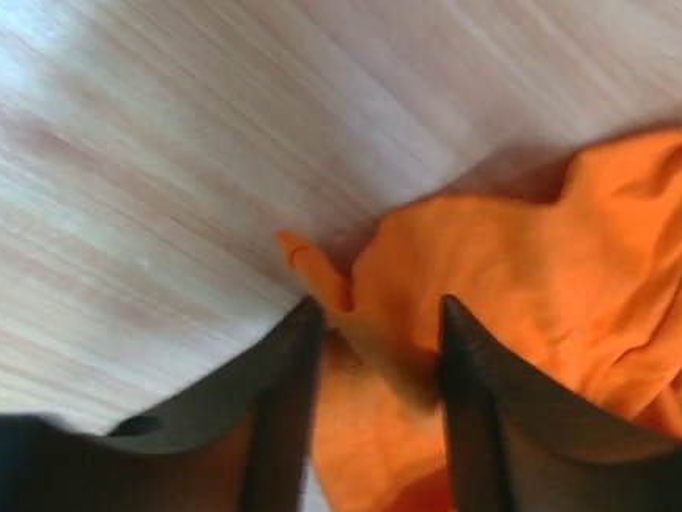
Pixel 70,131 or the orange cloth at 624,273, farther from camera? the orange cloth at 624,273
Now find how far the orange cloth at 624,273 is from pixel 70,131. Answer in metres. 0.141 metres
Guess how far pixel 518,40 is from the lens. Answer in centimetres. 13.2 centimetres
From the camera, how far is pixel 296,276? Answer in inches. 5.7 inches
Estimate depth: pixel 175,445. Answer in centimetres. 6.6 centimetres
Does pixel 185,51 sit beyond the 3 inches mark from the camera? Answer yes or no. yes
